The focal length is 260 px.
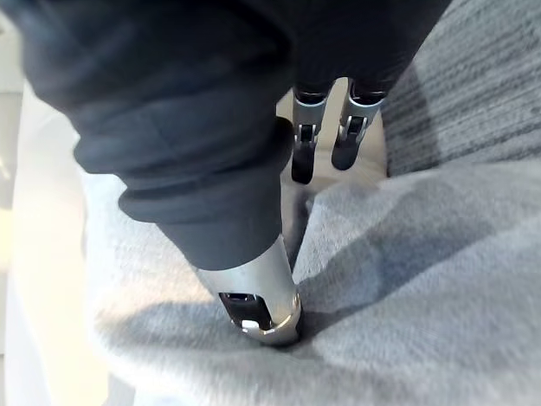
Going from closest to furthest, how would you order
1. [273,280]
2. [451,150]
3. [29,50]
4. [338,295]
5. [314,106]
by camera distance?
[29,50] < [273,280] < [338,295] < [314,106] < [451,150]

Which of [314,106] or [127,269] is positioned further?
[314,106]

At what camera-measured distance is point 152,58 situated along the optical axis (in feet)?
0.14

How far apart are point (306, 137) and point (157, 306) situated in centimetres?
10.2

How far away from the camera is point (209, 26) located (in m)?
0.04

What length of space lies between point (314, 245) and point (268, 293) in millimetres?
44

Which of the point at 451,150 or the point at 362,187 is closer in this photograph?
the point at 362,187

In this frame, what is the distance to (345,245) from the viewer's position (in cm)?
10.3

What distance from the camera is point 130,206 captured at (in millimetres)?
60

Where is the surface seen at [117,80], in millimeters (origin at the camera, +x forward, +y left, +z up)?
(43, 25, 20)

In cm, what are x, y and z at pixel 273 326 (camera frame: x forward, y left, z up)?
(7.6, -0.1, -3.7)

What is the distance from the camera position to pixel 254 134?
0.06 metres

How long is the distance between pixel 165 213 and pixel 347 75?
6.0cm

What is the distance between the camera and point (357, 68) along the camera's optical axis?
6.9 cm

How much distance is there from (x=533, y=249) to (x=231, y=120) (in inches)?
3.97

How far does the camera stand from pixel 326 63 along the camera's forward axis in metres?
0.07

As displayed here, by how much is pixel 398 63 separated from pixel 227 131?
0.05 m

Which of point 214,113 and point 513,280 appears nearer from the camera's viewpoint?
point 214,113

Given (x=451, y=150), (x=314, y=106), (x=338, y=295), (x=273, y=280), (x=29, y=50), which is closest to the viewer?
(x=29, y=50)

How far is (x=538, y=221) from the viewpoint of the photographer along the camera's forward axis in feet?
0.30

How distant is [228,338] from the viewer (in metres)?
0.08

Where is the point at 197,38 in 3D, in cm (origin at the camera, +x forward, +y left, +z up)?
(4.2, 1.1, 2.6)
